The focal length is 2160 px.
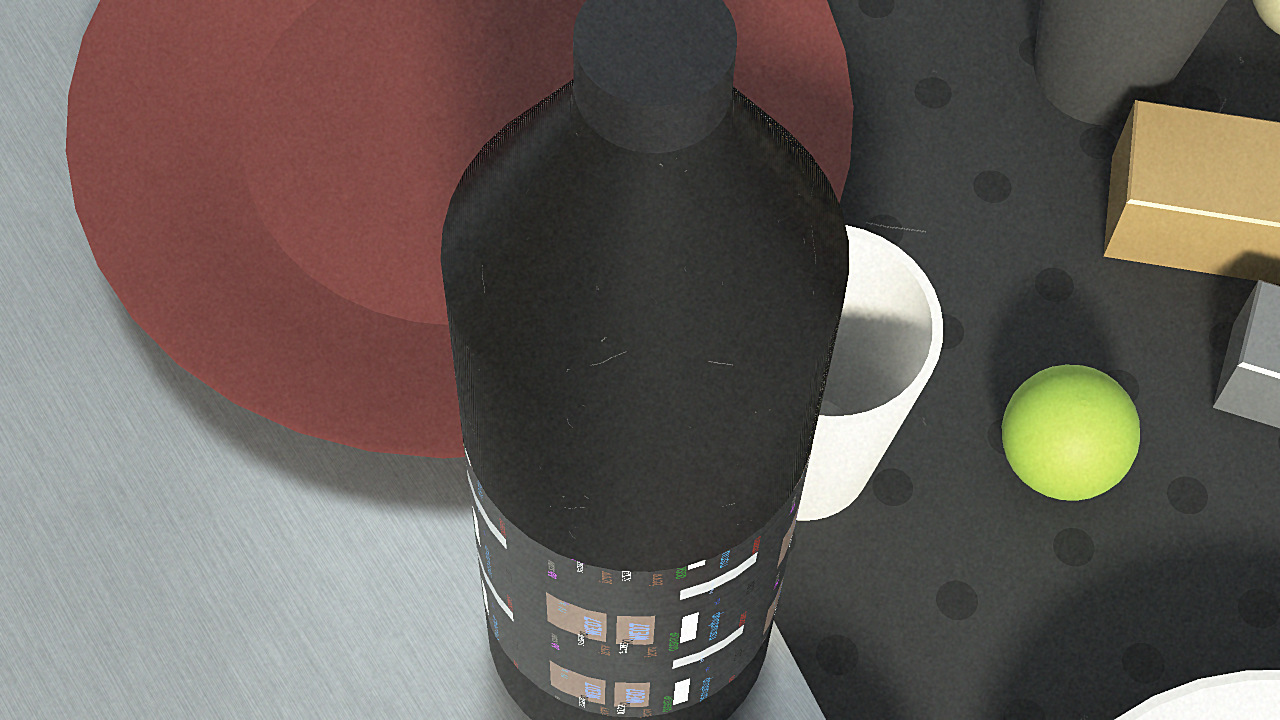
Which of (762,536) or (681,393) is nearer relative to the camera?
(681,393)

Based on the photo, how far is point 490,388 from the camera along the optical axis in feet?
1.50

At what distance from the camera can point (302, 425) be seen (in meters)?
0.68

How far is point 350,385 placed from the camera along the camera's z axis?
27.17 inches

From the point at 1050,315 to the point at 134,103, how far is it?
0.32 meters

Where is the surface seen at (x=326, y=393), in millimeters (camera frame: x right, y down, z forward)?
(-100, 11, 686)

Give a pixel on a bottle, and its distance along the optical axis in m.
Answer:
(640, 368), 0.435 m

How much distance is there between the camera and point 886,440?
636 mm

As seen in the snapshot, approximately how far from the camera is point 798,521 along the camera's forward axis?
2.258 ft

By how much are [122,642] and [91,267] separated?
0.440ft

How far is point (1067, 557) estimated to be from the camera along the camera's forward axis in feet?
2.25

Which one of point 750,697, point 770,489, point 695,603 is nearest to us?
point 770,489

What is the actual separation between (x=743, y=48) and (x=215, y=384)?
219 millimetres

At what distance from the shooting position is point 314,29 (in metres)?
0.76

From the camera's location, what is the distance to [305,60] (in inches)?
29.86

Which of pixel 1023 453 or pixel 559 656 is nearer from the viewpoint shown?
pixel 559 656

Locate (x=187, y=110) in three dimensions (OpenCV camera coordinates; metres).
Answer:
(-0.155, -0.086, 0.742)

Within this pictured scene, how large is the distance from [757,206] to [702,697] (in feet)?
0.75
